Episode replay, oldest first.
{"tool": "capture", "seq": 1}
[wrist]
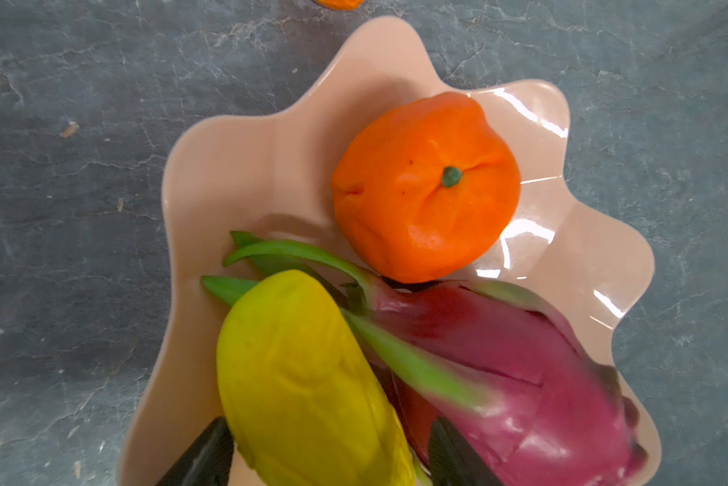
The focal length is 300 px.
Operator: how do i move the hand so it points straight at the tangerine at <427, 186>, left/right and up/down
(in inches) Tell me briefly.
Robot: Roughly 1.4 inches to the right and 2.5 inches up.
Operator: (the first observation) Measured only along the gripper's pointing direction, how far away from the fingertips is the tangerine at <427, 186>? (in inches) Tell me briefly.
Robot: 1.7 inches in the pointing direction.
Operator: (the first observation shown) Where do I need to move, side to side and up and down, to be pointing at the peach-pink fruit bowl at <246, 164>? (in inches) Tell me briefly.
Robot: Move 1.2 inches to the left and 2.6 inches up.
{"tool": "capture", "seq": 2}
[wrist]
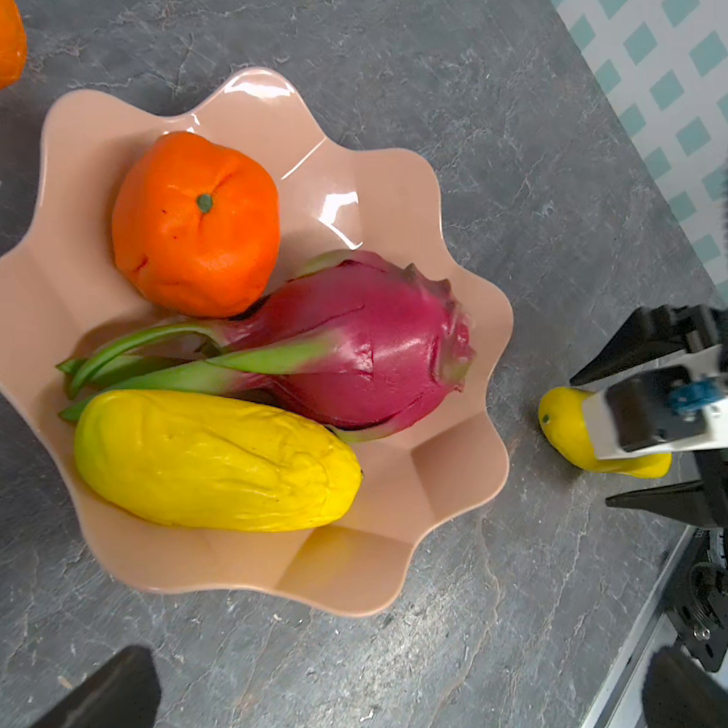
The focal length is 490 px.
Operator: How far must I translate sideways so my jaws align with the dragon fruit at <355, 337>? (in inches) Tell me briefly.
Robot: 0.6 inches to the left to line up with the dragon fruit at <355, 337>.
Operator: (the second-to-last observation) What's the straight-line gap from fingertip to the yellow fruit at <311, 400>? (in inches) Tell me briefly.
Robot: approx 0.8 inches
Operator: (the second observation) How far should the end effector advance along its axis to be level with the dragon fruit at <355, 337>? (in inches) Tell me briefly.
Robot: Approx. 5.5 inches.
